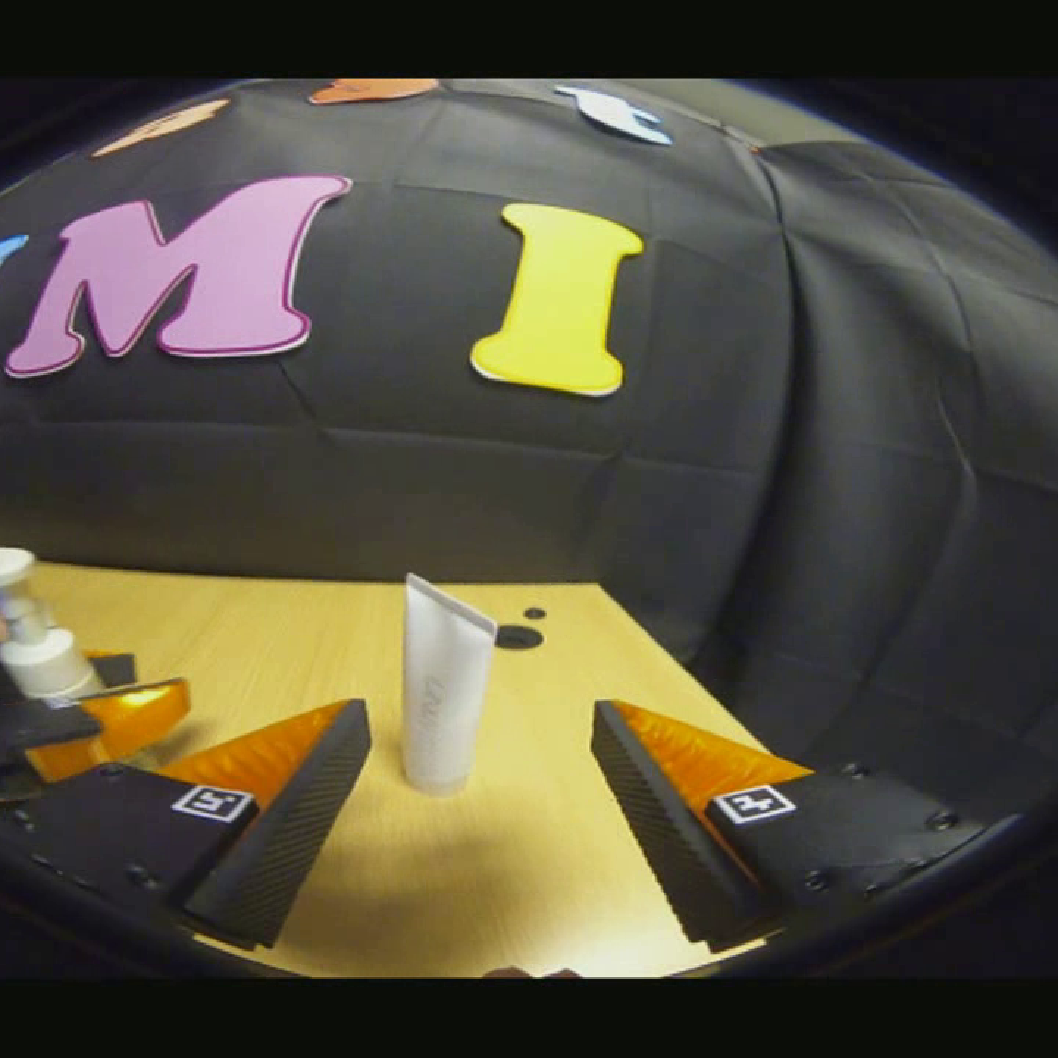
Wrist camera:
The physical width of the white squeeze tube at (447, 629) comes out to 3.9 cm.
Looking through the camera, the white squeeze tube at (447, 629) is about 19.2 cm away.
